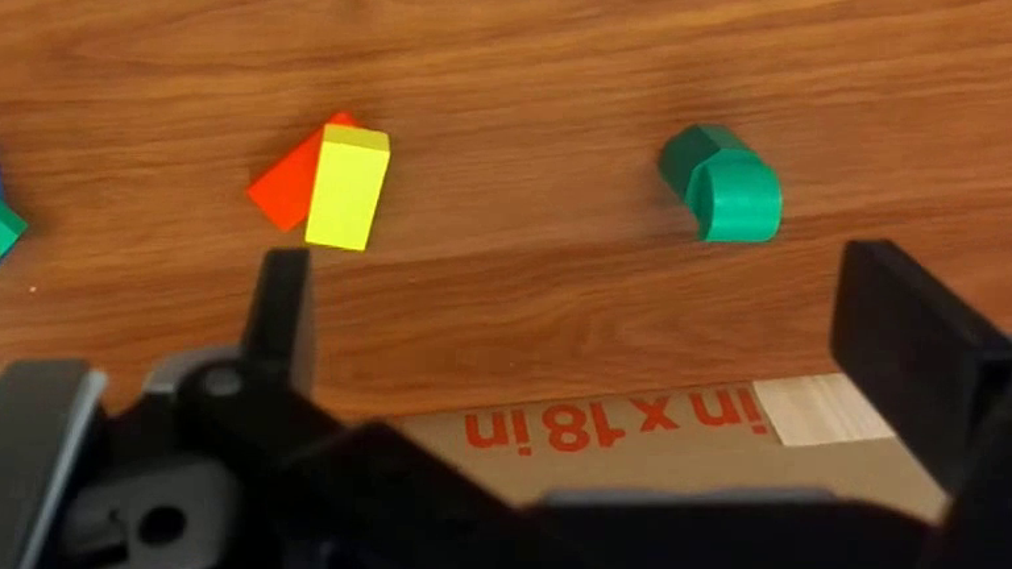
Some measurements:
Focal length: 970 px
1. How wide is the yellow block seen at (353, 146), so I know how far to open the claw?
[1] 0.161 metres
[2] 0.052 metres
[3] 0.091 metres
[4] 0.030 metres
4
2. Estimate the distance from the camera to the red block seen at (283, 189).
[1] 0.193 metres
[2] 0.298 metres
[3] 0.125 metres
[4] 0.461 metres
4
